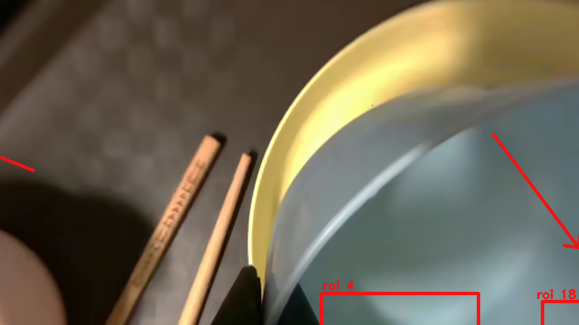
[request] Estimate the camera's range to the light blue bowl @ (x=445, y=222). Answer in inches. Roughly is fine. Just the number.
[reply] 6
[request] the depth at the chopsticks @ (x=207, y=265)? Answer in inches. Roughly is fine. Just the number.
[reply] 6
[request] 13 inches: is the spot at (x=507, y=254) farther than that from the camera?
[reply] No.
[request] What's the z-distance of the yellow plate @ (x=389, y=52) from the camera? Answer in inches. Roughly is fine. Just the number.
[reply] 6
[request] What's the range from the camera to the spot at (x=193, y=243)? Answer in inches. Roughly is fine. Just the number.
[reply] 6
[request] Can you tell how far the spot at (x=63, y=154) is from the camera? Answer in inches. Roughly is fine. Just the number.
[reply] 6
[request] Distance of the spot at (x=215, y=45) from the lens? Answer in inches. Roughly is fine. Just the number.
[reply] 6
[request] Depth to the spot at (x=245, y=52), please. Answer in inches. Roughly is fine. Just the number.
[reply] 6
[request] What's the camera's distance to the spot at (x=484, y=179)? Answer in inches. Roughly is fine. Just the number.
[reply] 6
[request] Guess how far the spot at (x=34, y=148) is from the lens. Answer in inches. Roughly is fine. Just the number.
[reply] 6
